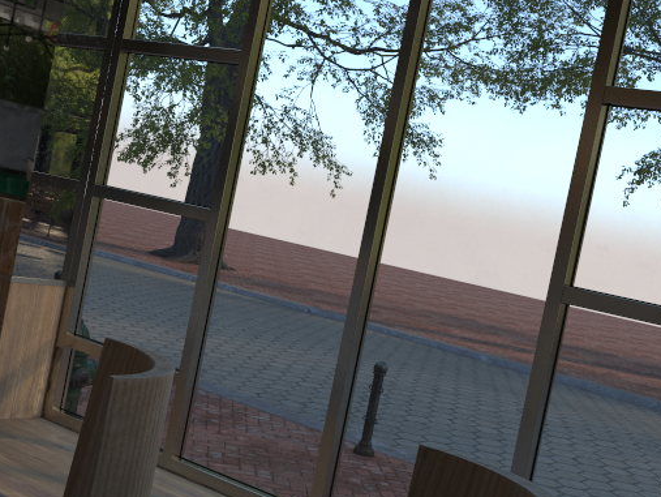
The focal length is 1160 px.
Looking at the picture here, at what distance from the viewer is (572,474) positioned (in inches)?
181

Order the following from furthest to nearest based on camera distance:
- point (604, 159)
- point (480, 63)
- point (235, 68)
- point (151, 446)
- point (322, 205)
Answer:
point (235, 68)
point (322, 205)
point (480, 63)
point (604, 159)
point (151, 446)

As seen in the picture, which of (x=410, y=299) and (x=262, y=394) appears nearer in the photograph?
(x=410, y=299)

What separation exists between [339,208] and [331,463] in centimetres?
118

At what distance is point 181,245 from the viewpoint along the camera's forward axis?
19.8ft

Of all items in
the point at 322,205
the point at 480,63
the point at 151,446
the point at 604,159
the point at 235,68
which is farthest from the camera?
the point at 235,68

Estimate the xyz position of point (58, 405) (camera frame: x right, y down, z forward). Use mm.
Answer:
(-1524, 875, 6481)

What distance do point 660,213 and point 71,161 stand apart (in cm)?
329

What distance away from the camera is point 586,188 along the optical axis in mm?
4632

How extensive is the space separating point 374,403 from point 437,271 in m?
0.67

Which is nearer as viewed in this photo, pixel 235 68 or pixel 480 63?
pixel 480 63

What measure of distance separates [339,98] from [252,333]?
1.22 m

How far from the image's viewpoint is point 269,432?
18.3 feet

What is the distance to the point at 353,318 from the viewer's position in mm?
5247

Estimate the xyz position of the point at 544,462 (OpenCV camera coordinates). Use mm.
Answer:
(867, 866, 4678)

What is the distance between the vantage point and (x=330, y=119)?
552cm

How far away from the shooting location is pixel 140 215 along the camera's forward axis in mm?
6250

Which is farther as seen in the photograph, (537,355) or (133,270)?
(133,270)

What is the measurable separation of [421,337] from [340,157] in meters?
0.97

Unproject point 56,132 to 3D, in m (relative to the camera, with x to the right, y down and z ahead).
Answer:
(-1.47, -0.62, 6.23)

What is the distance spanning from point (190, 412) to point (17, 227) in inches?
54.2

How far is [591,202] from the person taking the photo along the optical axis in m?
4.66

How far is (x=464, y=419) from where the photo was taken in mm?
4918
